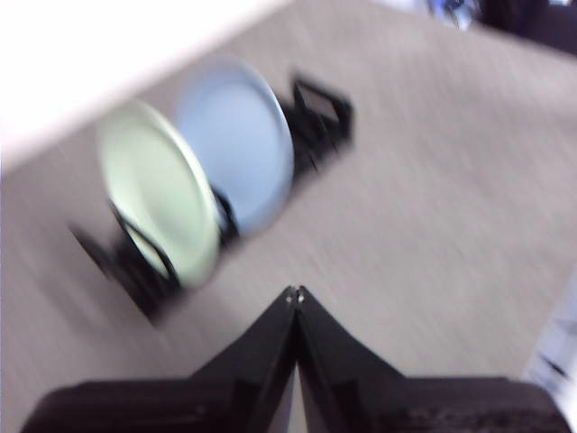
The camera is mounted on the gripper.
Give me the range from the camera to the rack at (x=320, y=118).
The depth of the rack at (x=320, y=118) is 0.617 metres.
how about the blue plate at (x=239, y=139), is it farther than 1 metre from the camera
No
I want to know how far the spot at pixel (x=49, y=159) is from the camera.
In this image, the depth of the spot at pixel (x=49, y=159) is roughly 0.699 metres.
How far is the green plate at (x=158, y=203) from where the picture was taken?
The green plate at (x=158, y=203) lies at roughly 0.519 metres from the camera.
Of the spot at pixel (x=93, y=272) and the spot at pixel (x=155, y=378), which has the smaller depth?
From the camera's viewpoint, the closer of the spot at pixel (x=93, y=272) and the spot at pixel (x=155, y=378) is the spot at pixel (x=155, y=378).
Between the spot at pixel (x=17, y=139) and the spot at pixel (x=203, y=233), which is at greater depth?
Between the spot at pixel (x=17, y=139) and the spot at pixel (x=203, y=233), the greater distance from the camera belongs to the spot at pixel (x=17, y=139).
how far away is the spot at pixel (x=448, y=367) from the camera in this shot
By my estimate, the spot at pixel (x=448, y=367) is 0.438 metres from the camera.
